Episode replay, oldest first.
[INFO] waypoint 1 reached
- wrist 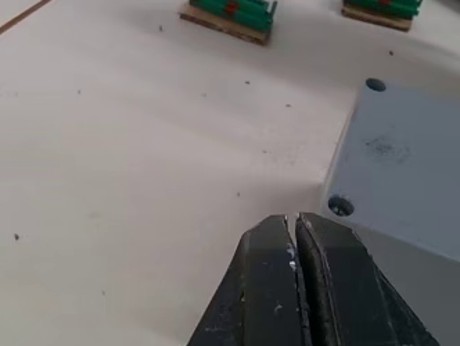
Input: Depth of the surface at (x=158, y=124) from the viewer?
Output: 250 mm or so.
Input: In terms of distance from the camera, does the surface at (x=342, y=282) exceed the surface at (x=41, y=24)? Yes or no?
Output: no
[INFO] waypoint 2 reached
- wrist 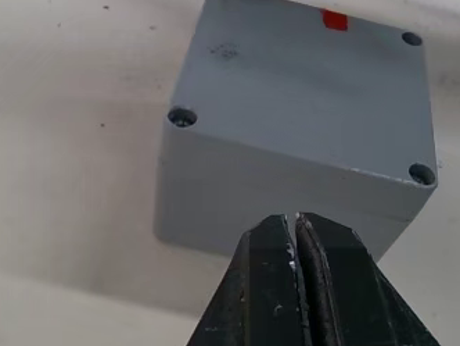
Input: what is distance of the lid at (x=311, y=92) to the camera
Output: The camera is 161 mm from the lid at (x=311, y=92).
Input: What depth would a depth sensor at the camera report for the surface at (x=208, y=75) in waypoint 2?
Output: The depth is 159 mm.
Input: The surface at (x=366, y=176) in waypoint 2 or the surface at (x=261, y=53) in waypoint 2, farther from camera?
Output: That's the surface at (x=261, y=53) in waypoint 2.
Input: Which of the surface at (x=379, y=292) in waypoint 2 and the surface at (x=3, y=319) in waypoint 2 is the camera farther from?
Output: The surface at (x=3, y=319) in waypoint 2 is the farther one.
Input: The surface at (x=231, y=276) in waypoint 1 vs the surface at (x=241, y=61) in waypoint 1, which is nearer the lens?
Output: It looks like the surface at (x=231, y=276) in waypoint 1 is nearer.
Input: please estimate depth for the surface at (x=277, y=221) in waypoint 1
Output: I'd estimate 90 mm.
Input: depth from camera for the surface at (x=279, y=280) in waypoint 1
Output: The camera is 73 mm from the surface at (x=279, y=280) in waypoint 1.
